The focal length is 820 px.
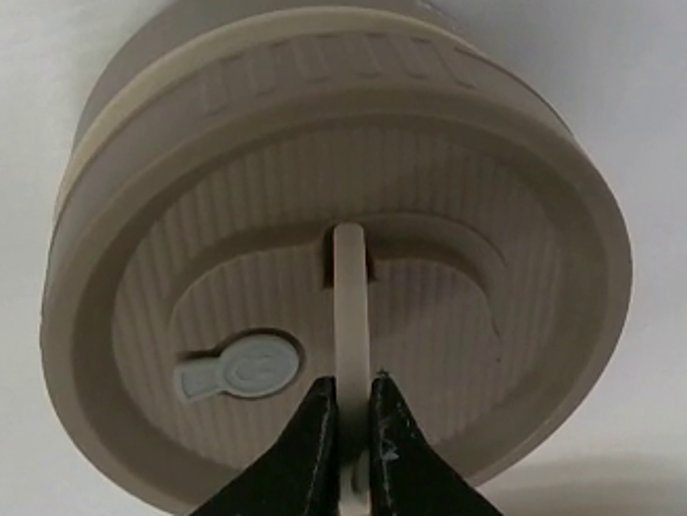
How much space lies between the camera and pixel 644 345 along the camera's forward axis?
285mm

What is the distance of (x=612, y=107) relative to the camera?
225mm

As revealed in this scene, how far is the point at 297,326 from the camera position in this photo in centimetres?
15.1

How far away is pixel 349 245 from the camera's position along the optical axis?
0.137 m

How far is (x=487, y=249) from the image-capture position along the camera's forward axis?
0.149 metres

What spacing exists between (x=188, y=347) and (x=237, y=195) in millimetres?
33

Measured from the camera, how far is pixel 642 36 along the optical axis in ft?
0.701

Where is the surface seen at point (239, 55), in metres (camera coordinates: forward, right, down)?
(0.138, -0.017, -0.034)

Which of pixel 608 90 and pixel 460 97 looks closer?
pixel 460 97

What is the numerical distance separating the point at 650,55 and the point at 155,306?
5.90 inches

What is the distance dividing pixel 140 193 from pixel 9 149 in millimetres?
90

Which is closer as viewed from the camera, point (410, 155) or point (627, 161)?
point (410, 155)

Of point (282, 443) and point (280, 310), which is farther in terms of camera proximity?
point (280, 310)

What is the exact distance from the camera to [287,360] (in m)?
0.154

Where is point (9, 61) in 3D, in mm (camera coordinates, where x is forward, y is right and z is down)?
(189, -76, -45)

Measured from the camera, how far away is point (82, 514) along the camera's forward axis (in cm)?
28.3

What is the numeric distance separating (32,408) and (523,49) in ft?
0.580

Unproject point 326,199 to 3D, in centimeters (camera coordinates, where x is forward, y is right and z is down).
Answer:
(13.7, -0.3, -1.0)

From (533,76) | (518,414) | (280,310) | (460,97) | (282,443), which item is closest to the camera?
(282,443)

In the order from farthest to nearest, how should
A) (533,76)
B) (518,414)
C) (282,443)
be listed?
(533,76) → (518,414) → (282,443)

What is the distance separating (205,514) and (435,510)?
0.93 inches

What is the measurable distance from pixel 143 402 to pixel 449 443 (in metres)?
0.066

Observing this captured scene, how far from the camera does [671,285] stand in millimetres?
270
